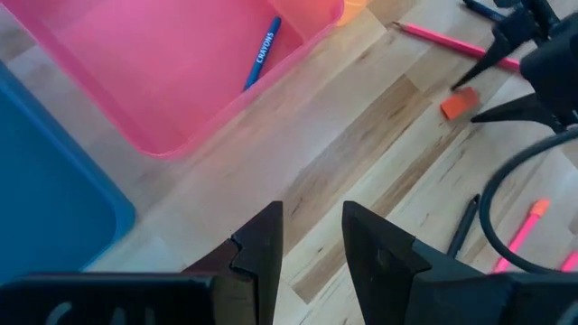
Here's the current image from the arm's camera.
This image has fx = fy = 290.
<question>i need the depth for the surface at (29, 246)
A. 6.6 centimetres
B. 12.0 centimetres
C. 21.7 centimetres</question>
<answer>C</answer>
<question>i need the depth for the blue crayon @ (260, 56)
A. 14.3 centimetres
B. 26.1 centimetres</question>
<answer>B</answer>
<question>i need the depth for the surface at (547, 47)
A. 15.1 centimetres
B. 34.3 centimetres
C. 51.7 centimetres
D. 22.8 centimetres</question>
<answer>D</answer>
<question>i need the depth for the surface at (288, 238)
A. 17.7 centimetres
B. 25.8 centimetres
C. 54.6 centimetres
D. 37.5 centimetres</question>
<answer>B</answer>
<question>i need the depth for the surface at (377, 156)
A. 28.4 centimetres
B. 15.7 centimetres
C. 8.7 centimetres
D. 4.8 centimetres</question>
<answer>A</answer>
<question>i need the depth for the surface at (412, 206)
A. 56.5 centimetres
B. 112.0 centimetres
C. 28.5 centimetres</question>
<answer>C</answer>
